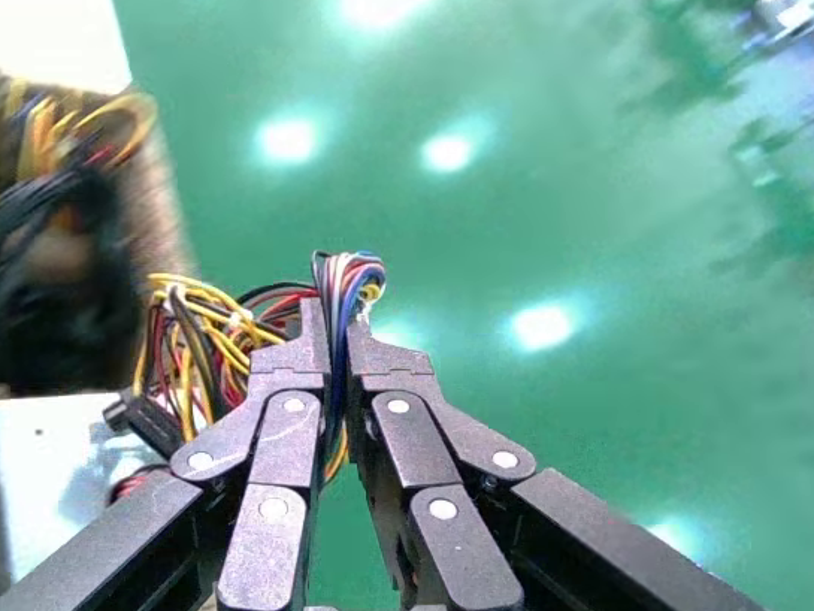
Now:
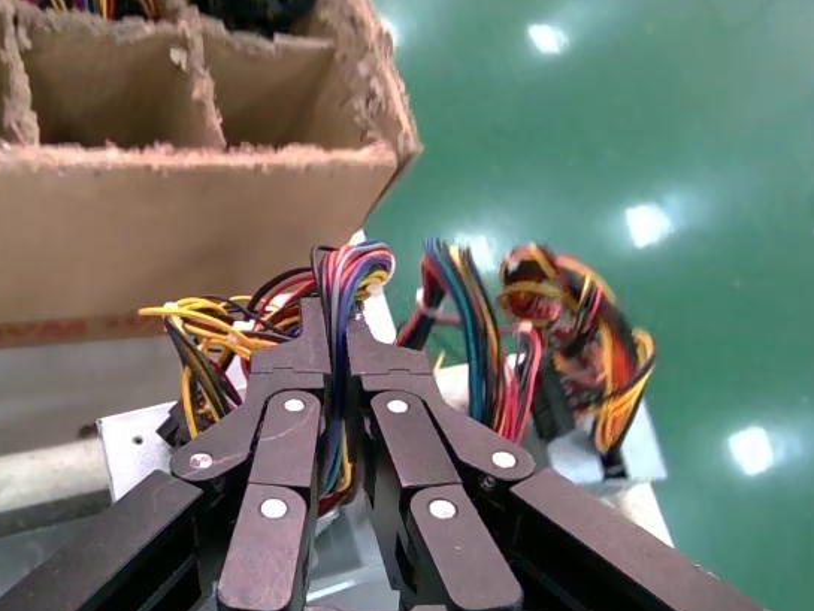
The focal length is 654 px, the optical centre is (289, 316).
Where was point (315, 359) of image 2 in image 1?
moved
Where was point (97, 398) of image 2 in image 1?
out of view
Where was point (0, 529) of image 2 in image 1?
out of view
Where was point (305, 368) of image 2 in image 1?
moved
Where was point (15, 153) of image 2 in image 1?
out of view
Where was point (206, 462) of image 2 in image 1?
on the gripper
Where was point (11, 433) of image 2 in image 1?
out of view
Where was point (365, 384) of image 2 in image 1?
on the gripper
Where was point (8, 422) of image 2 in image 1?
out of view
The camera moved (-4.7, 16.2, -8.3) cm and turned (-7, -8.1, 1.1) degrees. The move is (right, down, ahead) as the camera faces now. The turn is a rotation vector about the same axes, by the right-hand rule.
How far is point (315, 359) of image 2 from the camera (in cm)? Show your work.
Match in image 1: it moved, so can't triangulate
Depth by eye ≈ 13.4 cm
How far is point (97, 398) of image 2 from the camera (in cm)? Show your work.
Match in image 1: out of view, so can't triangulate
Depth by eye ≈ 50.7 cm
